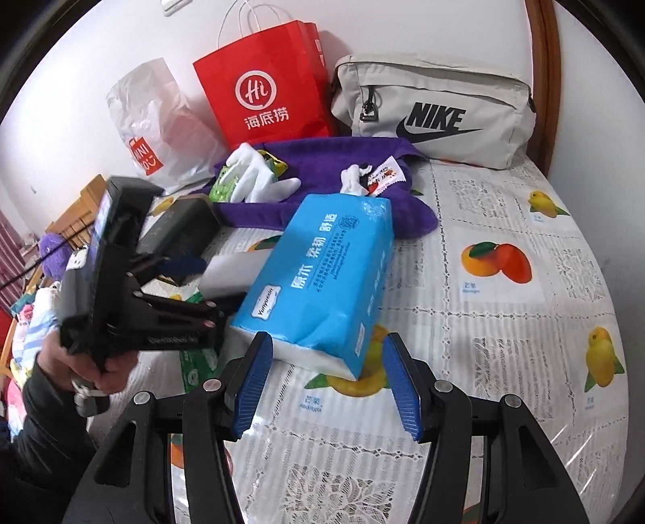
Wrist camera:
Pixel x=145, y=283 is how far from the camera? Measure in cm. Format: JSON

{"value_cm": 18.7}

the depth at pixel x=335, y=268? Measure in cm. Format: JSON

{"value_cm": 17.4}

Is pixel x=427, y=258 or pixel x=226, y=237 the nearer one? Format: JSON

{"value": "pixel x=427, y=258"}

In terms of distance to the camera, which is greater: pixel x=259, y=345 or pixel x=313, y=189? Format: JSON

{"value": "pixel x=313, y=189"}

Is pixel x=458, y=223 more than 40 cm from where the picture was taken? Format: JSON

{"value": false}

